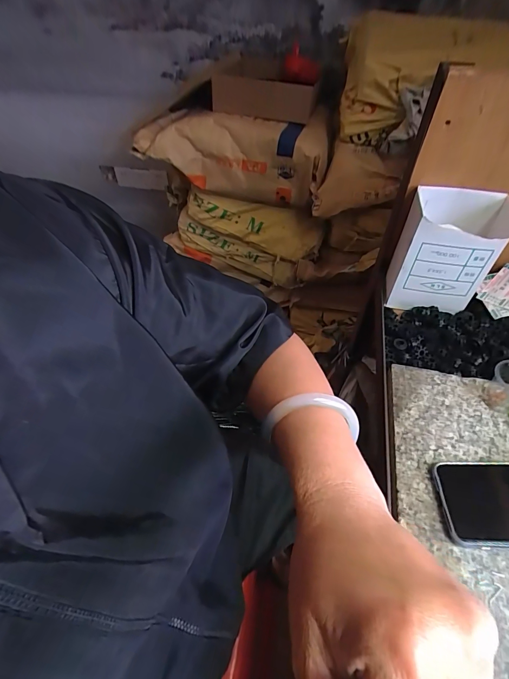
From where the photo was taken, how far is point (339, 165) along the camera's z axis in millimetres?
876

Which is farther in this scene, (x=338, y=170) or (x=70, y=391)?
(x=338, y=170)

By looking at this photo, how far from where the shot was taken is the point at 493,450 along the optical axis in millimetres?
364

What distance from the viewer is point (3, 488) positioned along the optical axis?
149mm

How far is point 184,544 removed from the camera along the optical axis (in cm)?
25.1

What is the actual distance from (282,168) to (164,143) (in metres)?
0.326

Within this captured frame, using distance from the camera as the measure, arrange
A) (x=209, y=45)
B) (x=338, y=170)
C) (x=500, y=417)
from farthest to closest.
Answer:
(x=209, y=45) → (x=338, y=170) → (x=500, y=417)

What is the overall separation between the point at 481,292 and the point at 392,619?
0.536m

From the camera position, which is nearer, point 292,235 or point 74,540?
point 74,540

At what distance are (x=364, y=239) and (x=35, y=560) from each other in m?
1.046

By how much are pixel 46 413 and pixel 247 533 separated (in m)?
0.342

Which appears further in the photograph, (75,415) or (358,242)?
(358,242)

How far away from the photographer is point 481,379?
0.424m

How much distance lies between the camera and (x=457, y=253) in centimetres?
45.3

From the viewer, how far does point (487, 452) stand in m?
0.362

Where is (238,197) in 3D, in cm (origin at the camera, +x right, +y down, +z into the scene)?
(-4.9, -43.1, 101.9)

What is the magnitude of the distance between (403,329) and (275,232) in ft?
2.247

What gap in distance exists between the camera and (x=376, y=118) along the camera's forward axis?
2.751ft

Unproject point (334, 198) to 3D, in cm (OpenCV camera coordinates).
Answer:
(21.2, -37.3, 88.8)

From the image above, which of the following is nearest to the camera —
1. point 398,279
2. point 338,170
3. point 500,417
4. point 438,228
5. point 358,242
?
point 500,417

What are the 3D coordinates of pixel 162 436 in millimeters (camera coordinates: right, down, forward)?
(-67, 70, 243)

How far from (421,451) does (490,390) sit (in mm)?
132

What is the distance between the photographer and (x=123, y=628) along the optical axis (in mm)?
225
